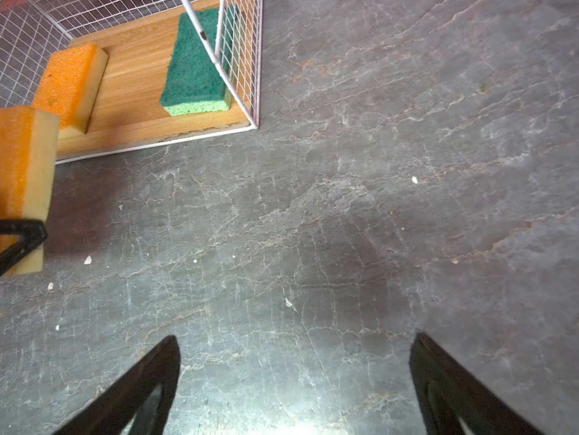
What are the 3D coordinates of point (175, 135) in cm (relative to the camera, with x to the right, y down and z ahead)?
(-12.0, -8.2, 25.8)

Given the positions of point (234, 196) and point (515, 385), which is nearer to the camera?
point (515, 385)

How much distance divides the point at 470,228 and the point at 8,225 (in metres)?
0.331

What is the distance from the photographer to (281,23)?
283mm

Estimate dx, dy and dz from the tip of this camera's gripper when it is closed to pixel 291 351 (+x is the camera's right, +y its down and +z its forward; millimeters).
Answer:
(1, 47, 93)

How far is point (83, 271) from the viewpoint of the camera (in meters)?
0.255

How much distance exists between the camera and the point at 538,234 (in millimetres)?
170

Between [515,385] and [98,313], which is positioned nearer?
[515,385]

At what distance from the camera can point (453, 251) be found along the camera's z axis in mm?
180

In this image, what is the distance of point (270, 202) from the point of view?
226 millimetres

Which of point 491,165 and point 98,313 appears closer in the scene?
point 491,165

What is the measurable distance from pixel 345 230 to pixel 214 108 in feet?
0.561

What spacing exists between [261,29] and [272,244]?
24.0cm

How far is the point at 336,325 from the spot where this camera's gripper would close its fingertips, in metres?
0.101

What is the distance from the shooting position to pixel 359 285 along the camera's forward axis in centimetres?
18.9

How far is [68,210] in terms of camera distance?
282 mm

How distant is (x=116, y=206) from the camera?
26.7 centimetres

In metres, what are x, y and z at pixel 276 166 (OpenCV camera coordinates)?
(-0.012, -0.046, 0.234)

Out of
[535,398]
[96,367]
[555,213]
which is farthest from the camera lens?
[96,367]

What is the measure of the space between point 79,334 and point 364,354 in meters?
0.260

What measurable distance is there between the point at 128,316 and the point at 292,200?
0.593 feet

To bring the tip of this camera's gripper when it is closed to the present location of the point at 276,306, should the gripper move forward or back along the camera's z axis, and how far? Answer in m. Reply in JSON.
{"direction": "forward", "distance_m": 0.104}

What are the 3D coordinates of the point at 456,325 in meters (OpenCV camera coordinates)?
(0.115, 0.069, 0.168)

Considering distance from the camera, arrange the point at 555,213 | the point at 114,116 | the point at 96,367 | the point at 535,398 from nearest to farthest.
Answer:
the point at 535,398 → the point at 555,213 → the point at 96,367 → the point at 114,116

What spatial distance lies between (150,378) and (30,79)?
530mm

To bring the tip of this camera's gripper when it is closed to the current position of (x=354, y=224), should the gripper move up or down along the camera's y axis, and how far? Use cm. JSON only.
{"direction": "up", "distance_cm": 4.3}

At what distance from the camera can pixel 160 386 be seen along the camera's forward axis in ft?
0.275
